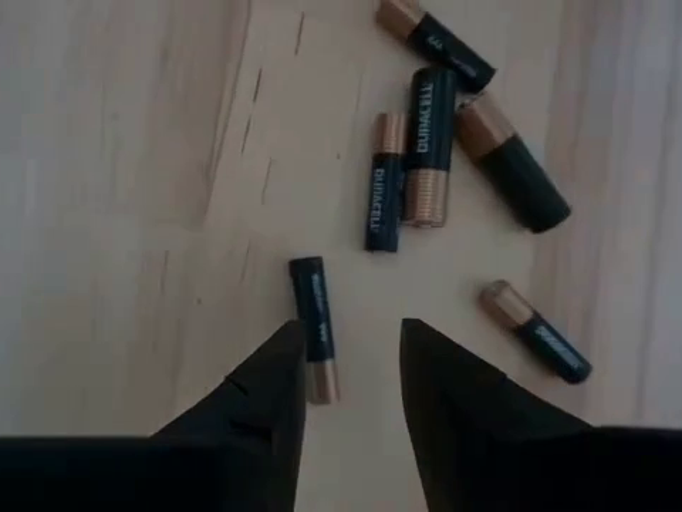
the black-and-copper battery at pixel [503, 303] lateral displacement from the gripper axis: 5 centimetres to the right
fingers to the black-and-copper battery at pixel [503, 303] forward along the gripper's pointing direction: 4 centimetres
